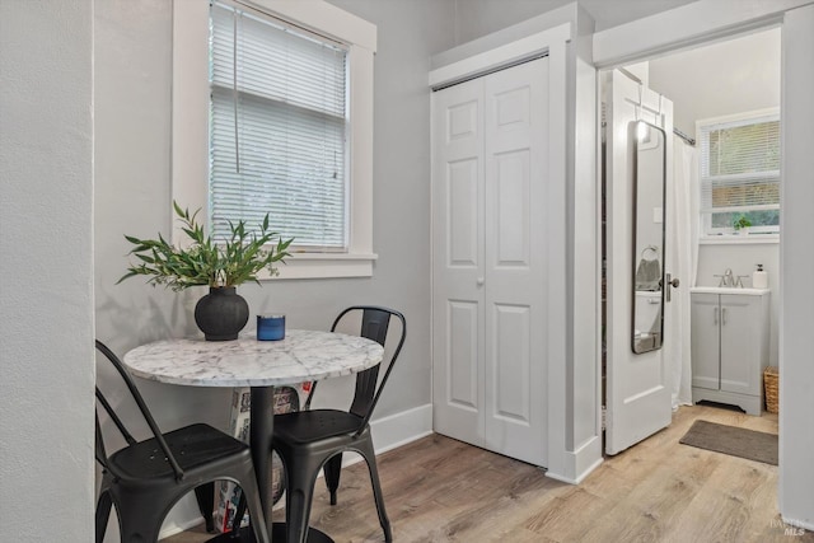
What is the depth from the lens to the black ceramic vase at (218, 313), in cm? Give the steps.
Edges: (193, 313), (249, 313)
Real size across the view ≈ 20.7 cm
Size in pixels = 249 − 193 = 56 px
Focal length ≈ 500 px
Distance = focal length × real size ÷ size in pixels = 500 × 20.7 ÷ 56 = 184.8 cm
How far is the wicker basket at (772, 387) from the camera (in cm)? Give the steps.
Edges: (771, 366), (770, 413)
Real size across the view ≈ 33.9 cm
Size in pixels = √((771 − 770)² + (413 − 366)²) = 47 px
Distance = focal length × real size ÷ size in pixels = 500 × 33.9 ÷ 47 = 360.6 cm
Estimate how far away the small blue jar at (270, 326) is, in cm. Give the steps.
Edges: (256, 328), (285, 328)
Real size across the view ≈ 10.9 cm
Size in pixels = 285 − 256 = 29 px
Distance = focal length × real size ÷ size in pixels = 500 × 10.9 ÷ 29 = 187.9 cm
